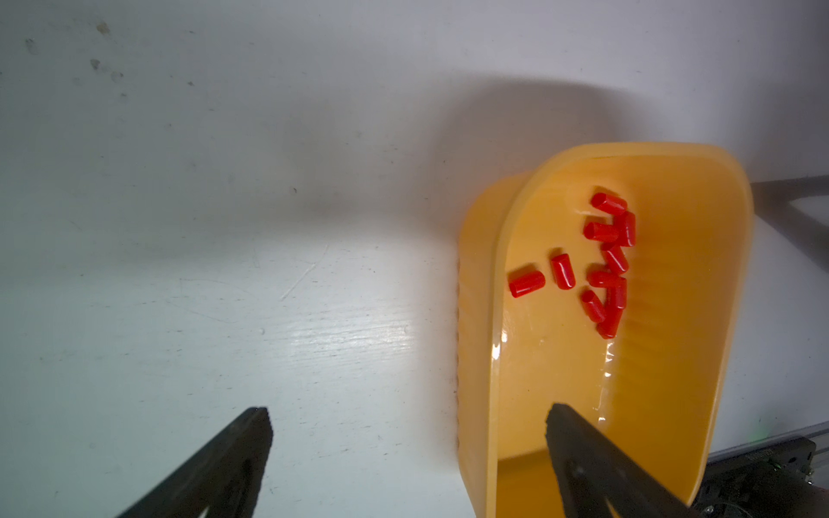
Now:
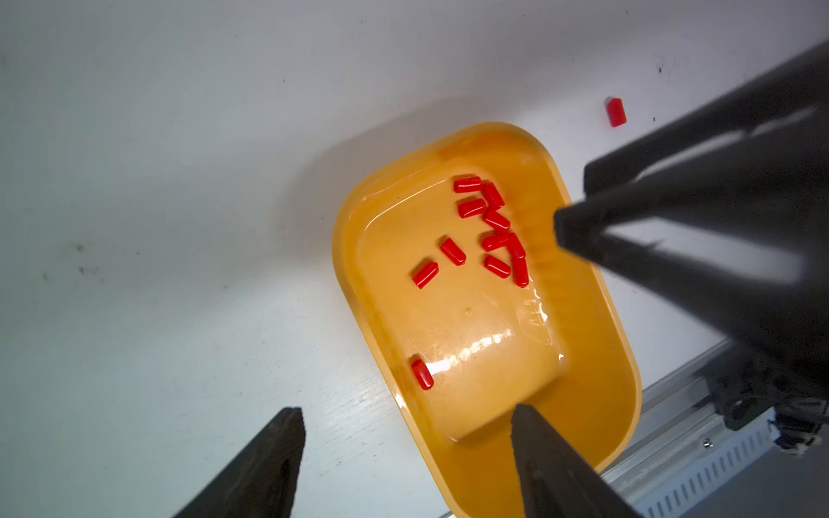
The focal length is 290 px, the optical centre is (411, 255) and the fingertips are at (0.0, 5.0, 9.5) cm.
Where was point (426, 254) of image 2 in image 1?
[533, 261]
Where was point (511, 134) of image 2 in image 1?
[721, 174]
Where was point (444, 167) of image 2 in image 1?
[593, 171]
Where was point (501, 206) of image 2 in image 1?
[630, 245]
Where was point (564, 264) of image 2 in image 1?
[674, 337]
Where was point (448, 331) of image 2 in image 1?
[515, 353]
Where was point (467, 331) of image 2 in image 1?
[531, 361]
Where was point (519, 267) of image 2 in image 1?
[611, 317]
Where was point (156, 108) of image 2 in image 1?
out of view
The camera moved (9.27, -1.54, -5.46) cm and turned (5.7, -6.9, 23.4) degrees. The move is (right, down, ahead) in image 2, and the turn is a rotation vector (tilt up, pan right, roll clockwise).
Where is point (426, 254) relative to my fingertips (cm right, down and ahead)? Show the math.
Match in image 1: (533, 261)
Lens distortion: small
Corrected for the turn = (533, 261) rotated by (-5.7, 6.9, -23.4) degrees = (573, 231)
Parallax in x = 573 − 426 = 147 px
Pixels from centre = 573 − 411 = 162 px
Depth = (focal length × move right − pixels from centre × move ahead) / parallax = (290 × 9.27 − 162 × (-5.46)) / 147 = (2688.3 − (-884.52)) / 147 = 3572.82 / 147 = 24.3 cm
Right of the camera = (x − centre x) × depth / focal length = (426 − 411) × 24.3 / 290 = 1.3 cm
Down from the camera = (y − centre y) × depth / focal length = (254 − 255) × 24.3 / 290 = -0.1 cm
From the fingertips = (right, down, depth) − fingertips = (1.3, -0.1, 24.3) − (0.0, 5.0, 9.5) = (1.3, -5.1, 14.8) cm
Would closing now pinch that exact spot? no
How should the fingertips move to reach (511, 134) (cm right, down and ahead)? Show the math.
Match in image 1: (721, 174)
Lens distortion: small
Corrected for the turn = (721, 174) rotated by (-5.7, 6.9, -23.4) degrees = (727, 62)
Parallax in x = 727 − 511 = 216 px
Pixels from centre = 727 − 411 = 316 px
Depth = (focal length × move right − pixels from centre × move ahead) / parallax = (290 × 9.27 − 316 × (-5.46)) / 216 = (2688.3 − (-1725.36)) / 216 = 4413.66 / 216 = 20.4 cm
Right of the camera ≈ 7.0 cm
Down from the camera ≈ -8.0 cm
From the fingertips = (right, down, depth) − fingertips = (7.0, -8.0, 20.4) − (0.0, 5.0, 9.5) = (7.0, -13.0, 10.9) cm
Would closing now pinch that exact spot? no
